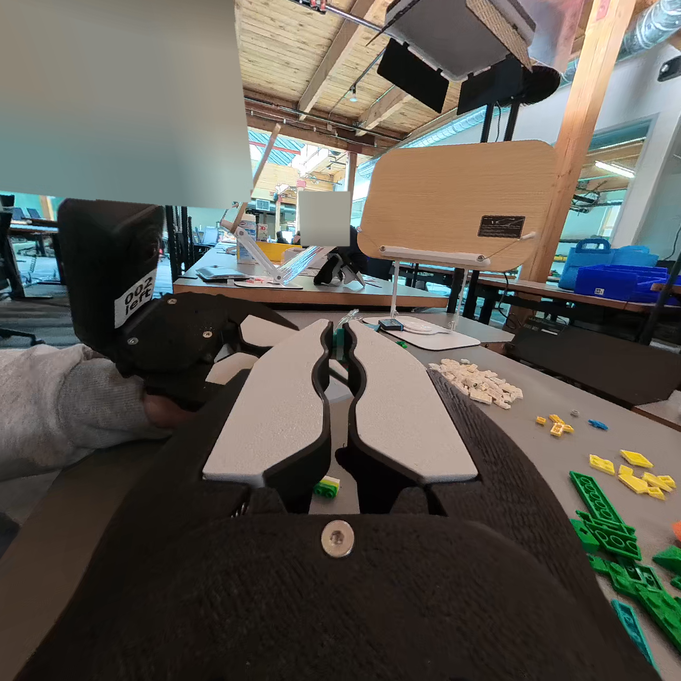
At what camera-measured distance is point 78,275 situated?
0.454 feet

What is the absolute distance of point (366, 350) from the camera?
0.341ft

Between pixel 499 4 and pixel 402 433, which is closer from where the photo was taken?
pixel 402 433

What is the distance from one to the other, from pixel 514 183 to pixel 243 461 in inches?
25.11

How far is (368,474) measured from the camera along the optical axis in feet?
0.237

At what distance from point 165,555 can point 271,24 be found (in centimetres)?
540.4

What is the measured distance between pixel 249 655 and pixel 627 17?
148.24 inches

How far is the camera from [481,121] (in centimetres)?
368.0

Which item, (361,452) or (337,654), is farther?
(361,452)

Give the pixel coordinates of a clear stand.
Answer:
(457, 199)

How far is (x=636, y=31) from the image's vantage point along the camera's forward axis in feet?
7.226

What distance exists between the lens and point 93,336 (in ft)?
0.563

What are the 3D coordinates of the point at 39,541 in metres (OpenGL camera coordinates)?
(-0.157, -0.105, -0.149)

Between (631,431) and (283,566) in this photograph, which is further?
(631,431)

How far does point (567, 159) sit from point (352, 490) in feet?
10.582

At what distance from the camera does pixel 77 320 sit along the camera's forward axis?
0.166 metres

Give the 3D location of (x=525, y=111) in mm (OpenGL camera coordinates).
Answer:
(2391, 2955, -3694)

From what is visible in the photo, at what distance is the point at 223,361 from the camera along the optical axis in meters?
0.182
